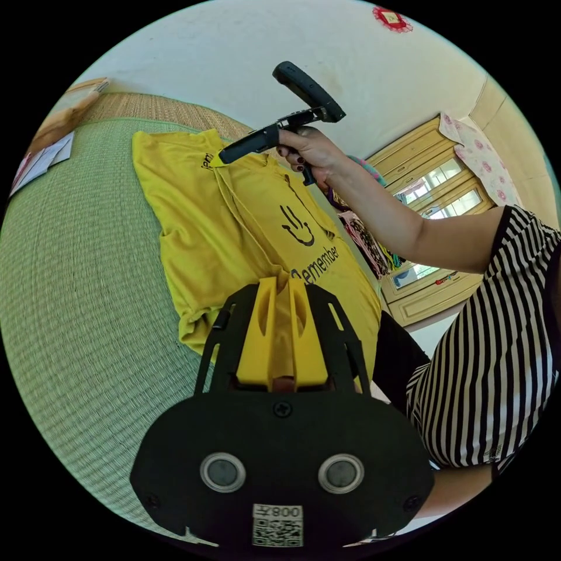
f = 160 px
Input: Give the depth of the point at 315,230 relative to the camera. Measure in centimetres.
Output: 60.2 centimeters
Input: what depth is the point at 355,155 at
Measure in centimetres.
Output: 167.5 centimeters
Input: I want to know how far the point at 406,322 is from the camera. Measure in centimetres.
Output: 231.5 centimeters
Input: Is the point at 169,268 nearer the camera than the point at 306,203, or is it the reverse?
Output: The point at 169,268
Input: Is the point at 151,196 nearer the camera than the point at 311,405, or is it the reverse?
Output: The point at 311,405
